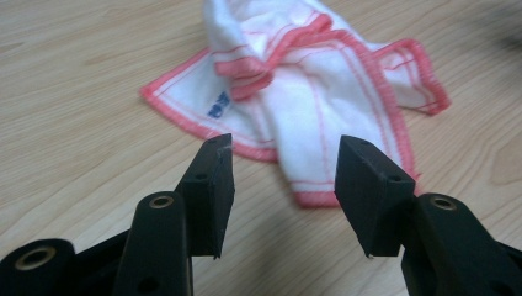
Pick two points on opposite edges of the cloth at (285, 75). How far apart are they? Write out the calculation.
Real size ≈ 12.9 cm
Edges: (206, 24), (412, 158)
Apparent size = √((412 - 206)² + (158 - 24)²) = 246 px
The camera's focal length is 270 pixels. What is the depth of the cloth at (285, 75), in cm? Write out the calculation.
Distance = focal length · real size / apparent size = 270 · 12.9 / 246 = 14.2 cm
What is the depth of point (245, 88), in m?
0.15
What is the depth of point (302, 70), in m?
0.16
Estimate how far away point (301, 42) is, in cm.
15.5
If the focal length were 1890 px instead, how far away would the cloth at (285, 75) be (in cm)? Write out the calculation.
Distance = focal length · real size / apparent size = 1890 · 12.9 / 246 = 99.1 cm
